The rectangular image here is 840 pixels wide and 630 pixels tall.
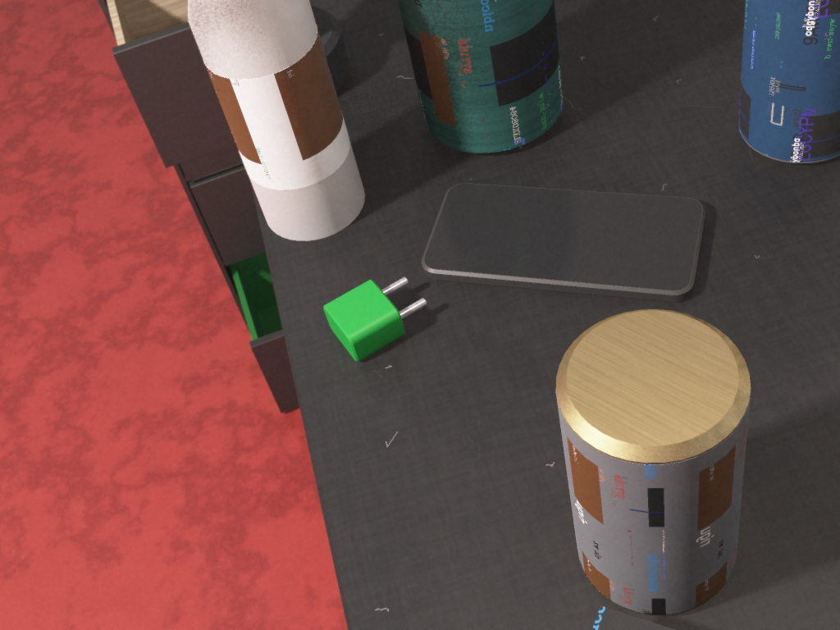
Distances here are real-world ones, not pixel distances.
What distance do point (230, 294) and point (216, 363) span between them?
13.9 cm

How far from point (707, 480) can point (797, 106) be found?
270 millimetres

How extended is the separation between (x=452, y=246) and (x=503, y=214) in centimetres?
3.4

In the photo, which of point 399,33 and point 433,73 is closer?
point 433,73

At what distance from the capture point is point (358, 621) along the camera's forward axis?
0.475 meters

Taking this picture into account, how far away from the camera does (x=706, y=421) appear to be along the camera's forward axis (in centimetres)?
36.6

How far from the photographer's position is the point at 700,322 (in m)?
0.393

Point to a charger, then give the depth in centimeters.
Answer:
(368, 317), 55.8 centimeters

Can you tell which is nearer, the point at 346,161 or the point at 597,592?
the point at 597,592

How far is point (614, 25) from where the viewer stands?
2.331 feet

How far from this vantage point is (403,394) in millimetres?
549

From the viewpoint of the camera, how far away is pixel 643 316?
399 mm

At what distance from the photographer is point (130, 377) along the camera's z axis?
1.672 m

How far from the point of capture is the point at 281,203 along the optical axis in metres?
0.612

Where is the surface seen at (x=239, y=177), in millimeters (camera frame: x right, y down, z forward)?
(-235, -179, 1449)

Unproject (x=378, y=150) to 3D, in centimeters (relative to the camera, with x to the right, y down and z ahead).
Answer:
(-2.5, -9.9, 67.2)

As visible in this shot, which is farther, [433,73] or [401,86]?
[401,86]

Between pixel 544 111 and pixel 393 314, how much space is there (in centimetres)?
16.4
